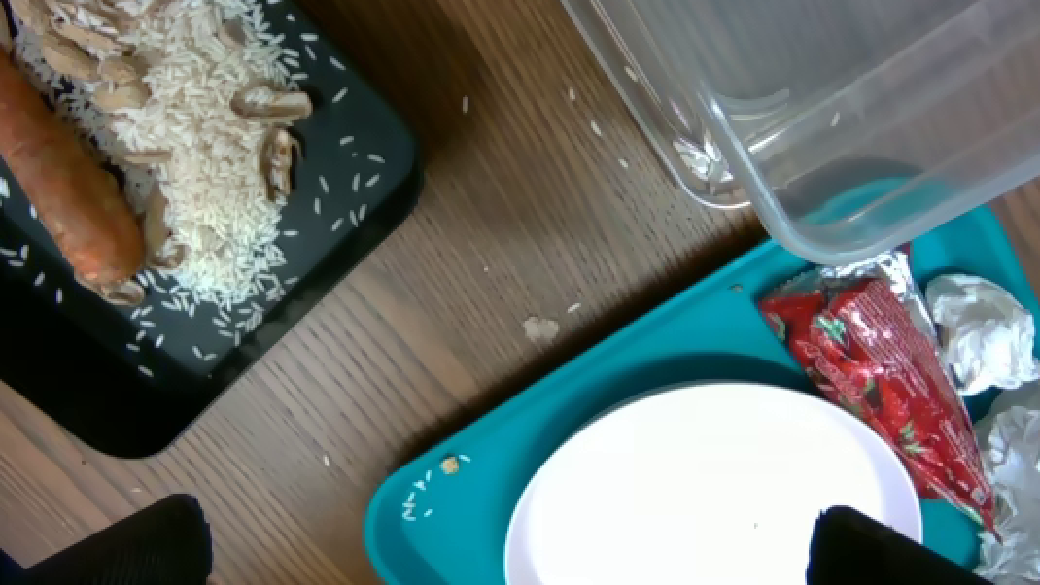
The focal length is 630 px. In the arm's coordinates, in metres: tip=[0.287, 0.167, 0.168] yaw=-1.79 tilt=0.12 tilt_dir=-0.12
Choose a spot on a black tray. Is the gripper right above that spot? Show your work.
Black tray: pixel (49, 344)
Going straight down, the gripper lands at: (515, 245)
Error right in the picture ≈ -0.198 m
Error up in the picture ≈ -0.042 m
Picture right, in the arm's axes = (cos(yaw), sin(yaw)) = (cos(-1.79), sin(-1.79)) = (-0.217, -0.976)
Picture up, in the arm's axes = (-sin(yaw), cos(yaw)) = (0.976, -0.217)
Move = error right * picture right + error up * picture up = -0.198 * (-0.217, -0.976) + (-0.042) * (0.976, -0.217) = (0.002, 0.202) m
New position = tip + move = (0.287, 0.167) + (0.002, 0.202) = (0.289, 0.369) m
Distance to move = sqrt(0.002^2 + 0.202^2) = 0.202 m
Lined up (within 0.02 m)? 0.202 >= 0.02, so no
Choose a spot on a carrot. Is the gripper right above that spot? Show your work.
Carrot: pixel (70, 189)
Going straight down, the gripper lands at: (515, 245)
Error right in the picture ≈ -0.160 m
Error up in the picture ≈ 0.027 m
Picture right, in the arm's axes = (cos(yaw), sin(yaw)) = (cos(-1.79), sin(-1.79)) = (-0.217, -0.976)
Picture up, in the arm's axes = (-sin(yaw), cos(yaw)) = (0.976, -0.217)
Move = error right * picture right + error up * picture up = -0.160 * (-0.217, -0.976) + 0.027 * (0.976, -0.217) = (0.061, 0.150) m
New position = tip + move = (0.287, 0.167) + (0.061, 0.150) = (0.348, 0.317) m
Distance to move = sqrt(0.061^2 + 0.150^2) = 0.162 m
Lined up (within 0.02 m)? 0.162 >= 0.02, so no
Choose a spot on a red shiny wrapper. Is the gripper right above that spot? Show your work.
Red shiny wrapper: pixel (848, 331)
Going straight down, the gripper lands at: (515, 245)
Error right in the picture ≈ 0.127 m
Error up in the picture ≈ -0.024 m
Picture right, in the arm's axes = (cos(yaw), sin(yaw)) = (cos(-1.79), sin(-1.79)) = (-0.217, -0.976)
Picture up, in the arm's axes = (-sin(yaw), cos(yaw)) = (0.976, -0.217)
Move = error right * picture right + error up * picture up = 0.127 * (-0.217, -0.976) + (-0.024) * (0.976, -0.217) = (-0.051, -0.119) m
New position = tip + move = (0.287, 0.167) + (-0.051, -0.119) = (0.236, 0.048) m
Distance to move = sqrt((-0.051)^2 + (-0.119)^2) = 0.129 m
Lined up (within 0.02 m)? 0.129 >= 0.02, so no
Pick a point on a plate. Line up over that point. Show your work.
Plate: pixel (658, 541)
Going straight down, the gripper lands at: (515, 245)
Error right in the picture ≈ 0.070 m
Error up in the picture ≈ -0.144 m
Picture right, in the arm's axes = (cos(yaw), sin(yaw)) = (cos(-1.79), sin(-1.79)) = (-0.217, -0.976)
Picture up, in the arm's axes = (-sin(yaw), cos(yaw)) = (0.976, -0.217)
Move = error right * picture right + error up * picture up = 0.070 * (-0.217, -0.976) + (-0.144) * (0.976, -0.217) = (-0.156, -0.037) m
New position = tip + move = (0.287, 0.167) + (-0.156, -0.037) = (0.131, 0.130) m
Distance to move = sqrt((-0.156)^2 + (-0.037)^2) = 0.160 m
Lined up before moving (within 0.02 m)? 0.160 >= 0.02, so no
